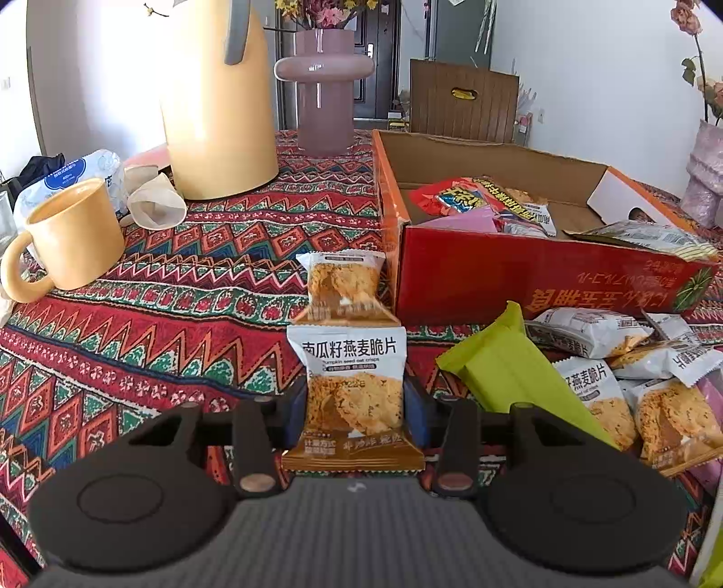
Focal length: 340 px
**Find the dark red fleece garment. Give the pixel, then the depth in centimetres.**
I can't spot any dark red fleece garment.

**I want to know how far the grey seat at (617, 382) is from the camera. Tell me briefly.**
I'd need a view that shows the grey seat, and this one doesn't.

